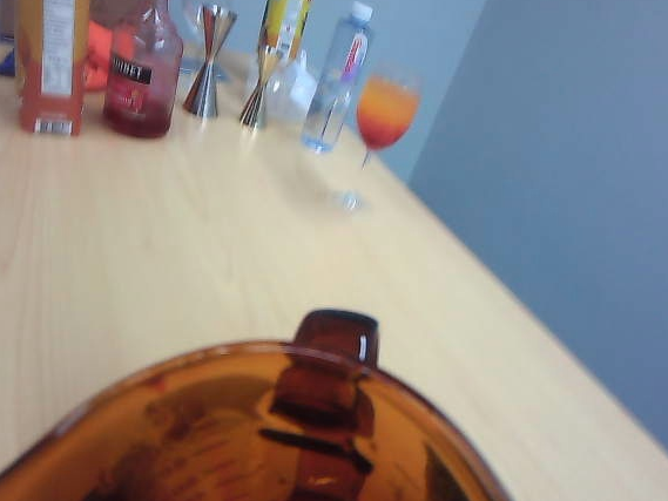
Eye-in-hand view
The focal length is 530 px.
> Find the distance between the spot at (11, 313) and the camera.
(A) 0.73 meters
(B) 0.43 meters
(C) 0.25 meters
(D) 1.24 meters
B
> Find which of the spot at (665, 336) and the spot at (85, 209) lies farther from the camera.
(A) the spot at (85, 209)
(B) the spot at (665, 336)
B
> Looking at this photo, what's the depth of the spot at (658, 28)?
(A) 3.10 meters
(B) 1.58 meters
B
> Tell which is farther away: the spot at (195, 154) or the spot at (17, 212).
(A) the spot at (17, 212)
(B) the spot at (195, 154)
B
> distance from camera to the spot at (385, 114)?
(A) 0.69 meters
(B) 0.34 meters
A
